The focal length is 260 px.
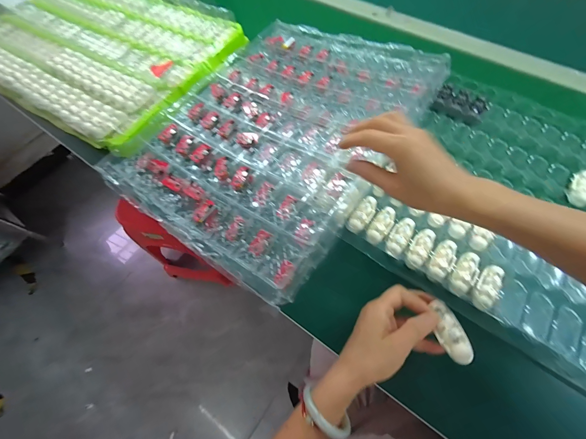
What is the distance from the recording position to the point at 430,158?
9.06 inches

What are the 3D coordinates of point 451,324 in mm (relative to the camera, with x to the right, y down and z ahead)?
(164, 109, 270)

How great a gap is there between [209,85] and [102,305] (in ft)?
3.906

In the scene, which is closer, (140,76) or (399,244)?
(399,244)

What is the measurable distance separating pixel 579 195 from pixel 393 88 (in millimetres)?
319

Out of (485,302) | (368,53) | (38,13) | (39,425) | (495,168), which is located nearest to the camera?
(485,302)

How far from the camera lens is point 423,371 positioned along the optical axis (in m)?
0.369

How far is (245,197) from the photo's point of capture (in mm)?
393

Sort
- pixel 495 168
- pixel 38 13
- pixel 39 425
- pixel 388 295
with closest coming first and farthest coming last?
pixel 388 295
pixel 495 168
pixel 38 13
pixel 39 425

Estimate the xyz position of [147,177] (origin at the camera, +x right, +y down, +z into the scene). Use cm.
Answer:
(-24.5, -7.1, 43.9)

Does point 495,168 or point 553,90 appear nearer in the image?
point 495,168

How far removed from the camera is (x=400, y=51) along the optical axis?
463 mm

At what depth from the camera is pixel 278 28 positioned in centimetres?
57.3

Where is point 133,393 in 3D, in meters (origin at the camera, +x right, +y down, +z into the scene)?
(-0.616, 0.670, 1.006)

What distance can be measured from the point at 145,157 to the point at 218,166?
0.464ft

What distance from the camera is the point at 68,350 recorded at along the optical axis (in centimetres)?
108.5

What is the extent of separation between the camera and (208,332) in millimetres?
1111

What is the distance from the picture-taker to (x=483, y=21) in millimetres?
777

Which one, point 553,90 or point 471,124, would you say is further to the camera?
point 553,90

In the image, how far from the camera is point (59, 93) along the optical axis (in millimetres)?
501

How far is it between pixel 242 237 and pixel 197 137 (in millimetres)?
208

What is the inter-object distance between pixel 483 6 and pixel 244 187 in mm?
908

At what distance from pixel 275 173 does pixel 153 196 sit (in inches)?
7.74
